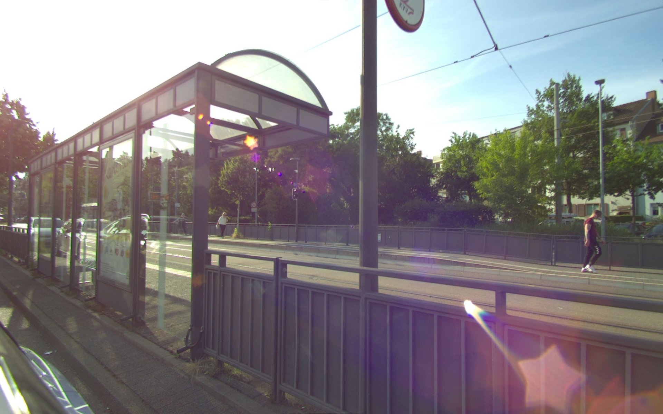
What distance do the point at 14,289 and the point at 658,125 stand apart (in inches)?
2196

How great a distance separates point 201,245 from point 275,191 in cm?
1312

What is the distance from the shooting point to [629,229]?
1865 cm

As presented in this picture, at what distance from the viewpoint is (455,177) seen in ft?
99.3

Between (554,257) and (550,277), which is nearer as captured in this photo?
(550,277)

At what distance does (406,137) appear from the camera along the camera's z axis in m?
42.6

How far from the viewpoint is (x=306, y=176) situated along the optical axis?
30948mm

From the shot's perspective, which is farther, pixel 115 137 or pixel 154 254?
pixel 154 254

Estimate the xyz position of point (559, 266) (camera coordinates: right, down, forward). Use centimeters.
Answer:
(729, 184, 1077)

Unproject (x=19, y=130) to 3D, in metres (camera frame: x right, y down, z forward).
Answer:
(-12.03, -2.87, 13.51)

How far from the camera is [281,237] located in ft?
65.4

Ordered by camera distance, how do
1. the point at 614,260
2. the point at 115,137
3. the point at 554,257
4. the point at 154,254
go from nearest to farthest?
1. the point at 115,137
2. the point at 614,260
3. the point at 554,257
4. the point at 154,254

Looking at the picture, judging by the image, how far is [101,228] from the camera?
4727mm

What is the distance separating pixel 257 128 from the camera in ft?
17.2

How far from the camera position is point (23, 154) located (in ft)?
45.8

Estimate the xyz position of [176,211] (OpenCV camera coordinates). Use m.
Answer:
(-21.22, 0.76, 48.97)

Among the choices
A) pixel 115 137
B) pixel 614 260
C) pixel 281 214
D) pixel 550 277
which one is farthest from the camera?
pixel 281 214

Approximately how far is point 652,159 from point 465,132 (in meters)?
15.2

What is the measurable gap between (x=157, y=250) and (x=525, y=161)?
21596mm

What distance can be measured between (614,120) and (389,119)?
43.2 metres

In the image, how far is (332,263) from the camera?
12.3 metres

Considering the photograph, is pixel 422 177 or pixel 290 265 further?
pixel 422 177

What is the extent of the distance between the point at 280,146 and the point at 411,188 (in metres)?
28.1
